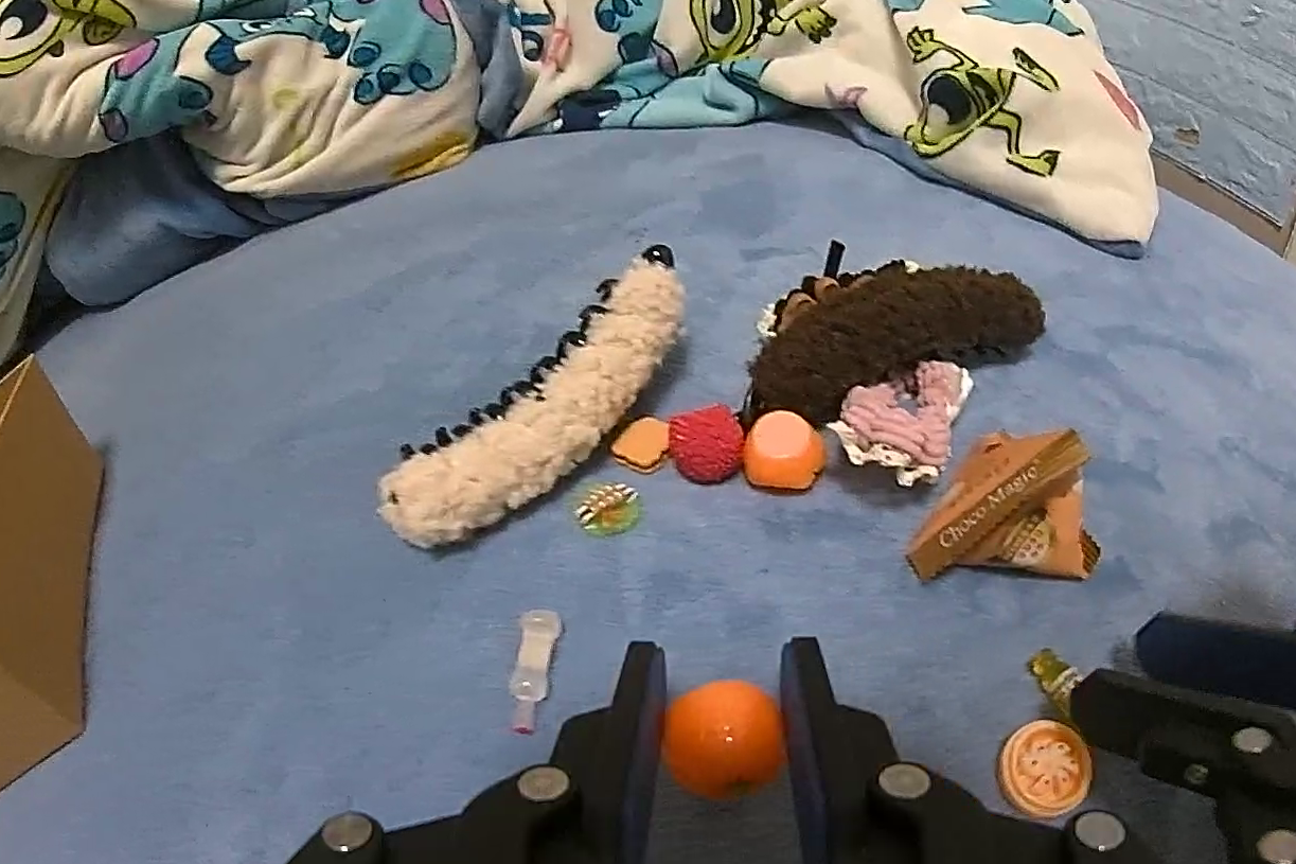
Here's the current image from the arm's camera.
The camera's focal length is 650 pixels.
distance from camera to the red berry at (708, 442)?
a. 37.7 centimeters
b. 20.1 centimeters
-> b
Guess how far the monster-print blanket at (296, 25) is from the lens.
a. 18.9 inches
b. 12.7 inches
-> b
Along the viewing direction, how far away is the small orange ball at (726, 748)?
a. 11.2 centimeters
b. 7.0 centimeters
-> a
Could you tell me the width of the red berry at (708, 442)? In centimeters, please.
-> 2.3 centimeters
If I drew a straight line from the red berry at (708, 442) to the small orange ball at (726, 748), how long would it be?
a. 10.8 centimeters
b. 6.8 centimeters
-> a
